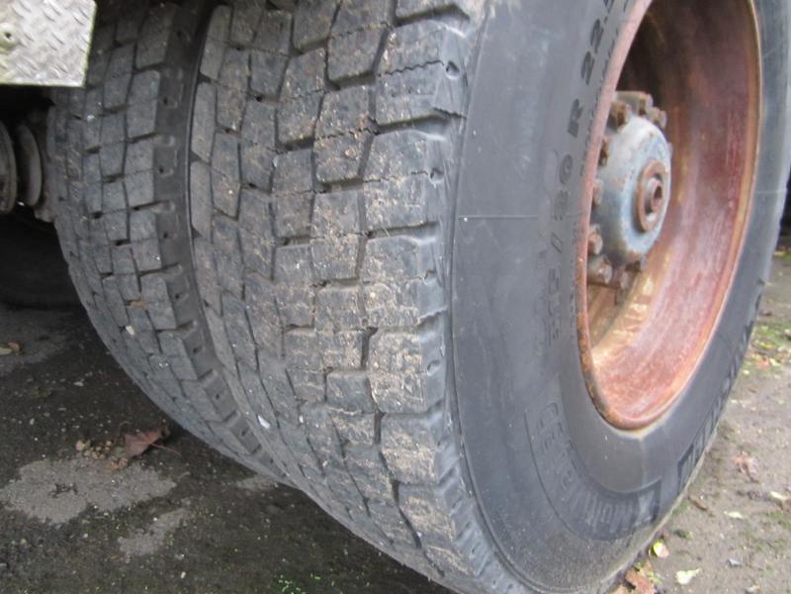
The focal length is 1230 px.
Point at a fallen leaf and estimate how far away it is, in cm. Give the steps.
Pixel: (143, 441)
Endpoints: (124, 449), (168, 431)
Size in the image = √((168 − 124)² + (449 − 431)²) = 48 px
Real size ≈ 7.1 cm
Depth = focal length × real size / size in the image = 1230 × 7.1 / 48 = 181.9 cm
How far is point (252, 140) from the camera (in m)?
1.23
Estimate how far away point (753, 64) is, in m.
1.63
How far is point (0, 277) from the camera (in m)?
2.08
